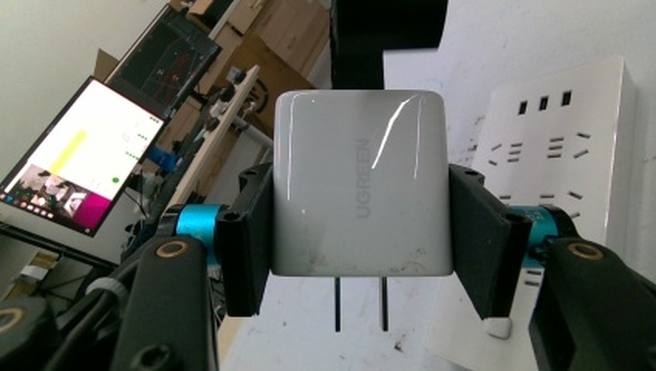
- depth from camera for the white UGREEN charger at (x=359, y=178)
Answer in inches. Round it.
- Close to 3 in.
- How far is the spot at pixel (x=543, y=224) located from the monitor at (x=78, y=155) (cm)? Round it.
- Best guess: 193 cm.
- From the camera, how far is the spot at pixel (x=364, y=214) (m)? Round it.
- Estimated at 0.08 m.
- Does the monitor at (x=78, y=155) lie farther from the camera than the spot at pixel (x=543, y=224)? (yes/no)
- yes
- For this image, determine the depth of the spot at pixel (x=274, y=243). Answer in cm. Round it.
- That's 8 cm.
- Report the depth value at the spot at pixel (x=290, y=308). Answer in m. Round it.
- 0.37 m, roughly.
